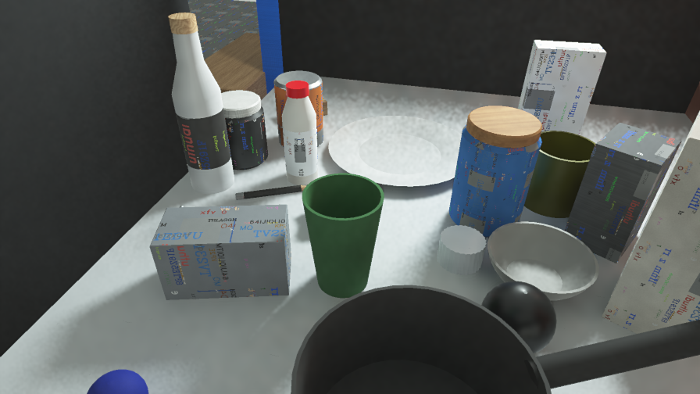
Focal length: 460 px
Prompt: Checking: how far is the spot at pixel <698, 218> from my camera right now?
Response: 37.3 centimetres

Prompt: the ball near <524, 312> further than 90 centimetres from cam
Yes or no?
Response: No

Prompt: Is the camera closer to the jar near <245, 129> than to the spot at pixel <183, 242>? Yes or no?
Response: No

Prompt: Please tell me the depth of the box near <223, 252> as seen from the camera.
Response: 44.9 centimetres

